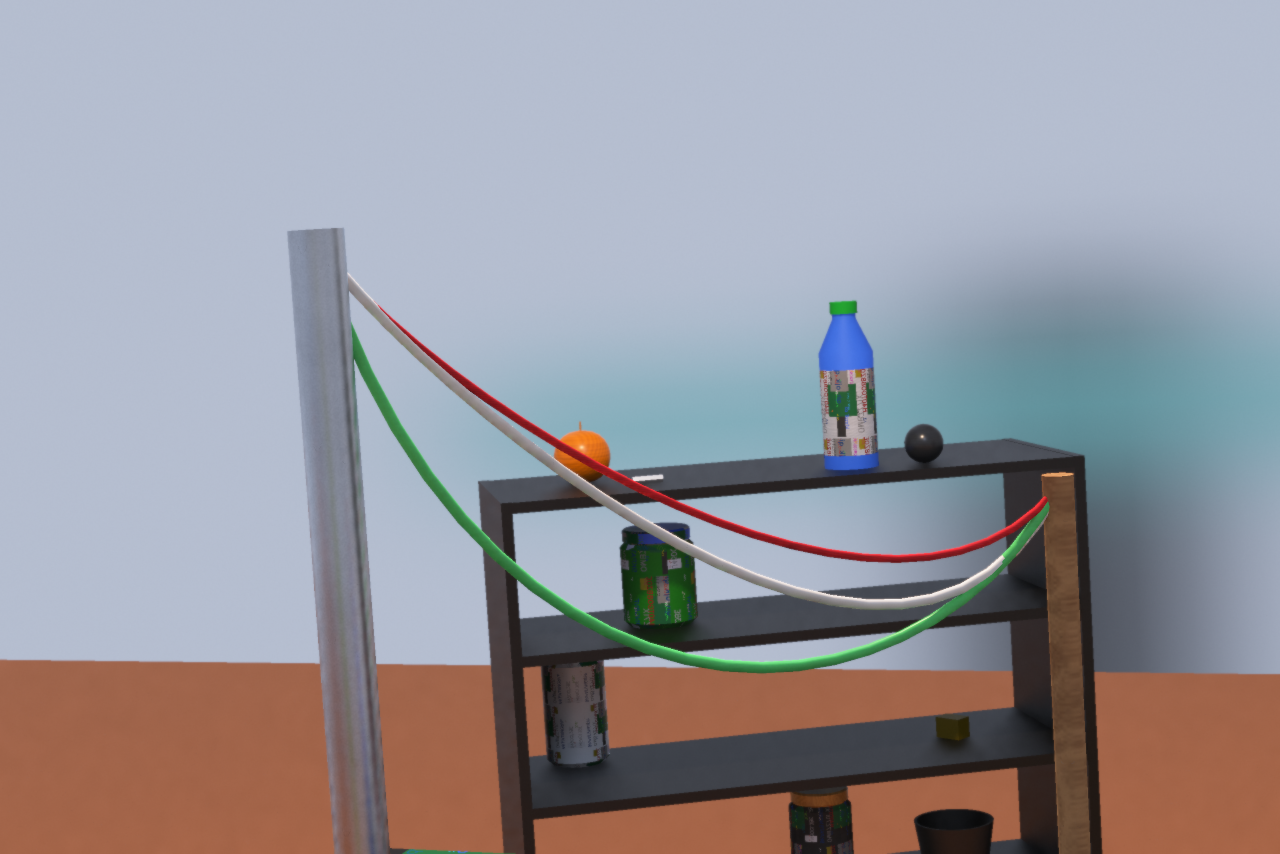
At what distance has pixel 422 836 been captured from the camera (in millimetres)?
4032

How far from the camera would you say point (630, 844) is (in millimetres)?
3892

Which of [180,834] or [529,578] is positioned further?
[180,834]

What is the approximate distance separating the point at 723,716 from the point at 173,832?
4.285ft

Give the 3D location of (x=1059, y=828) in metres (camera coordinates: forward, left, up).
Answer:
(0.863, -0.168, -0.161)

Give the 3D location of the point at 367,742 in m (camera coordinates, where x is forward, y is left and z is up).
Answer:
(0.739, 0.093, -0.108)

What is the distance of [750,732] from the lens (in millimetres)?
4706

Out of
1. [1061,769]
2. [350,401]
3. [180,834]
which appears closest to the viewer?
[350,401]

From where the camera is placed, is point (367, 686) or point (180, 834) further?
point (180, 834)

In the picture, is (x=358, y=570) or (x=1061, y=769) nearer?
(x=358, y=570)

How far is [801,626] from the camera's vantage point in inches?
91.37

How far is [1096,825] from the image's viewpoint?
237.3 centimetres

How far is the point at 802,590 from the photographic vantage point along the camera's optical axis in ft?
2.657

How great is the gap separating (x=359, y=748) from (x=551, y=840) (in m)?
3.277

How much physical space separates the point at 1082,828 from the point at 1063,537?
117mm

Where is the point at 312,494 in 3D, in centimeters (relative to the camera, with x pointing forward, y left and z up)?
(73.3, 11.1, -2.3)

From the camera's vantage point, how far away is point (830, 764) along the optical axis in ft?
7.777

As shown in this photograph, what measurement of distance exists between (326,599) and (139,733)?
4529mm

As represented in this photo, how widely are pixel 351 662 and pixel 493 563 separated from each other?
5.323ft

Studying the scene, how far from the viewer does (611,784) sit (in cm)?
234.3

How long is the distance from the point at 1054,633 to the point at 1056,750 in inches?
1.87

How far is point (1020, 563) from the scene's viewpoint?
2.533 metres

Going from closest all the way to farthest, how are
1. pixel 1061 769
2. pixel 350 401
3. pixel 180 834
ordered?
pixel 350 401
pixel 1061 769
pixel 180 834
